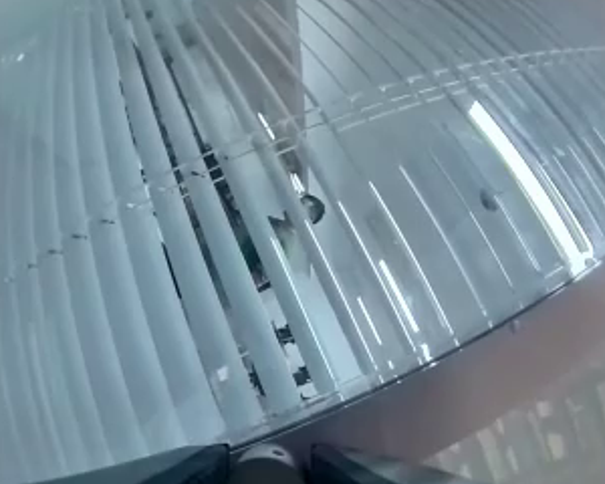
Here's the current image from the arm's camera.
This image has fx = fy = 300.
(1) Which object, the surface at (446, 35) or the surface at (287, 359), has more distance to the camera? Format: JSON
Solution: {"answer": "surface at (446, 35)"}
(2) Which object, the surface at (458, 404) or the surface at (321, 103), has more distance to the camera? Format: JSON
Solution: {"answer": "surface at (321, 103)"}
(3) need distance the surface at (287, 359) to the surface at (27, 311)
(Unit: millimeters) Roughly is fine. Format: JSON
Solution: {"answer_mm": 171}
